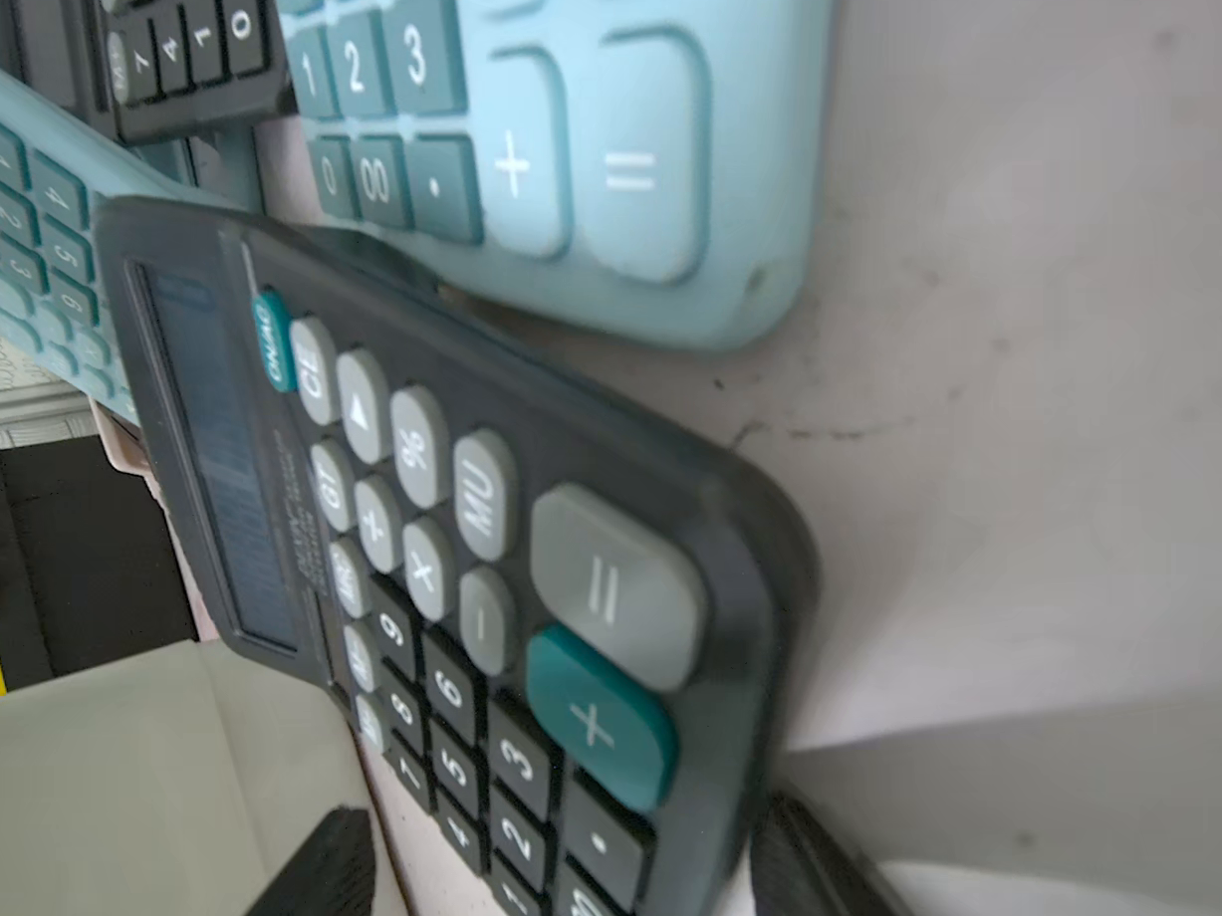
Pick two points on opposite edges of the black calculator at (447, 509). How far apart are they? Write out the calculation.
Actual size ≈ 13.8 cm
Edge pixels: (146, 199), (751, 822)
Size in pixels = sqrt((751 - 146)^2 + (822 - 199)^2) = 868 px
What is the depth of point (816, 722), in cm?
8.9
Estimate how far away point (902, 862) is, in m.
0.083
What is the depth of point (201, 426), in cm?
14.7
